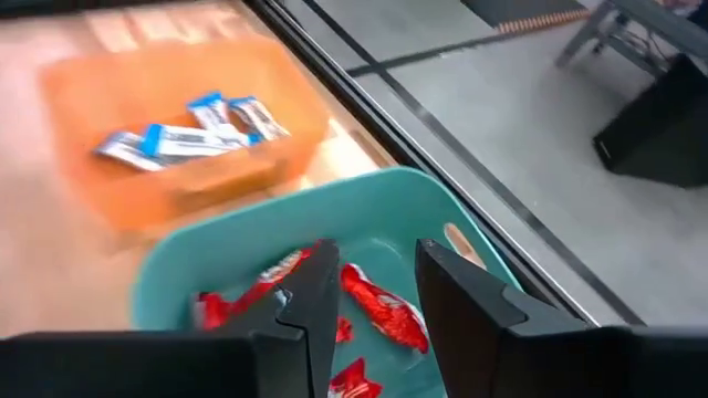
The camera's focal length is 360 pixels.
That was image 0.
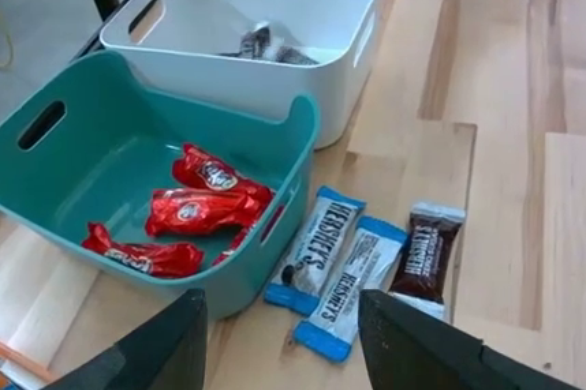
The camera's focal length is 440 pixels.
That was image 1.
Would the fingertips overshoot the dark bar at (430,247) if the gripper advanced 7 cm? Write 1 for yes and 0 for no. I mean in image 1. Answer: 0
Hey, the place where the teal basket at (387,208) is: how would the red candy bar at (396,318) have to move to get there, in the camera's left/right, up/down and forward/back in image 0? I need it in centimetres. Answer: left by 0.4; up by 7.7; forward by 2.9
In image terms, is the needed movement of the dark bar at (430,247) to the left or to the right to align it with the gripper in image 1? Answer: left
